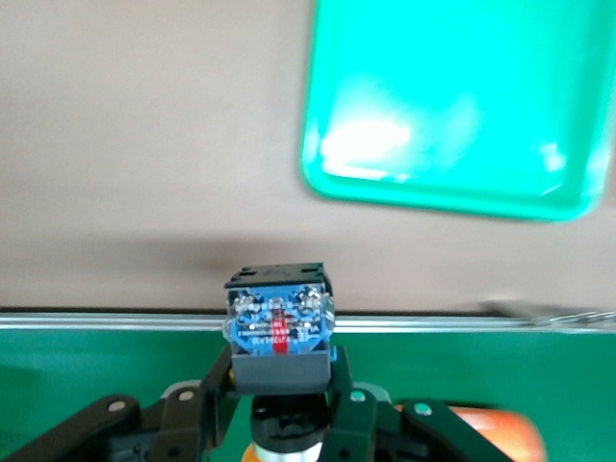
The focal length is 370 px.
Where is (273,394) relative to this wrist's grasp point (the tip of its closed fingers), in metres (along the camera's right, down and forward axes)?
(-0.002, -0.004, -0.036)

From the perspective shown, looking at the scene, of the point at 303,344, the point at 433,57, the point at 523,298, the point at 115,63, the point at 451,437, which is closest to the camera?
the point at 451,437

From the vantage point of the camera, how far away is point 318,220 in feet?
1.030

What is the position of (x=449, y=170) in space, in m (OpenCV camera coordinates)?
(0.120, -0.053, 0.319)

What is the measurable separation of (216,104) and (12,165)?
0.166m

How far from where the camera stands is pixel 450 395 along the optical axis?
26.5 centimetres

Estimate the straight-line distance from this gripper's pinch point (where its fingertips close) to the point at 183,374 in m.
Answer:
0.116

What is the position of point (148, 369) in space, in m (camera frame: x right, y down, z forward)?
(-0.107, 0.090, 0.244)

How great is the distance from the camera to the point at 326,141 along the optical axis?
0.999 ft

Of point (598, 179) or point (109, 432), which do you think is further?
point (598, 179)

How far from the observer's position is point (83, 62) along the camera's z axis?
28.5 centimetres

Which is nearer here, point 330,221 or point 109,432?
point 109,432

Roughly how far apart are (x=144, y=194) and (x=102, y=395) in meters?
0.149

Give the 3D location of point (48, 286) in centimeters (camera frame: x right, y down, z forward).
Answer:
(-21.3, 4.4, 30.0)

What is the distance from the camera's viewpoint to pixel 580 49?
318mm

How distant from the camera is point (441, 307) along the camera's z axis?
33.1cm

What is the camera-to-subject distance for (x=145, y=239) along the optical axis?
0.303m

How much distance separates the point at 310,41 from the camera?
0.978 feet

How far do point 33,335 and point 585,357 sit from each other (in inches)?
15.07

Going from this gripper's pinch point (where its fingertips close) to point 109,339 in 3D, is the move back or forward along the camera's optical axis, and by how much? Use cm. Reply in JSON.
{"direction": "forward", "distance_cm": 7.5}

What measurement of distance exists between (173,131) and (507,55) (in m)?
0.287

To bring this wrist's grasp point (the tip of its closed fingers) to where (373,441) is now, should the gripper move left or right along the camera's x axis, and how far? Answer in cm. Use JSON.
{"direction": "right", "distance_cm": 2.7}

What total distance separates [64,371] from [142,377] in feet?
0.163

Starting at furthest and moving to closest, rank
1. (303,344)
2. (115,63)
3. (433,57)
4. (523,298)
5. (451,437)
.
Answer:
1. (523,298)
2. (433,57)
3. (115,63)
4. (303,344)
5. (451,437)

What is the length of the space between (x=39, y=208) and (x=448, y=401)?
34.5 cm

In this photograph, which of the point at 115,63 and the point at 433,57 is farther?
the point at 433,57

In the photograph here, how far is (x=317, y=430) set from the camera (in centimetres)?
13.0
